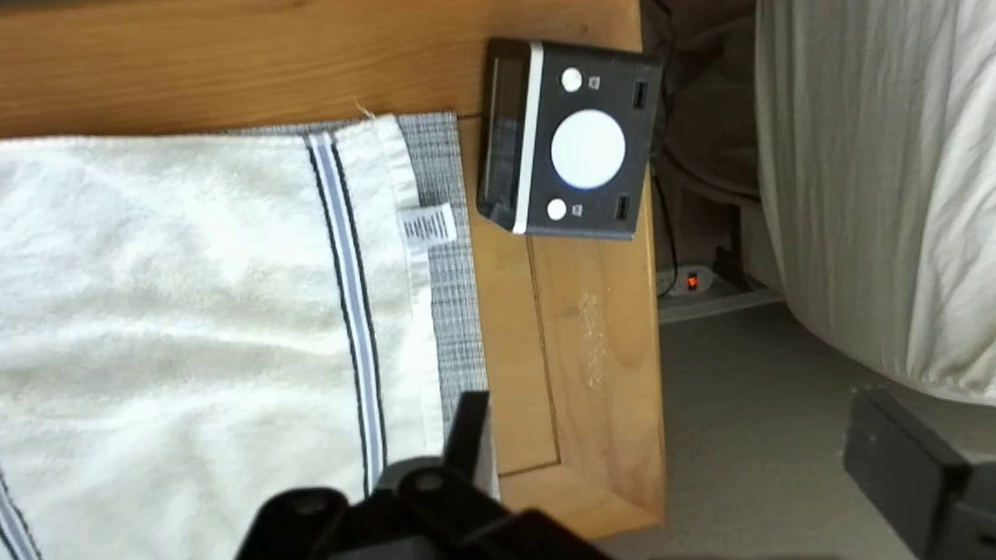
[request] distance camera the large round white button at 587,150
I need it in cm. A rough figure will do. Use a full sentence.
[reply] From where the picture was taken, the large round white button at 587,150 is about 34 centimeters away.
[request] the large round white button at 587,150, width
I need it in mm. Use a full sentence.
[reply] The real-world width of the large round white button at 587,150 is close to 39 millimeters.
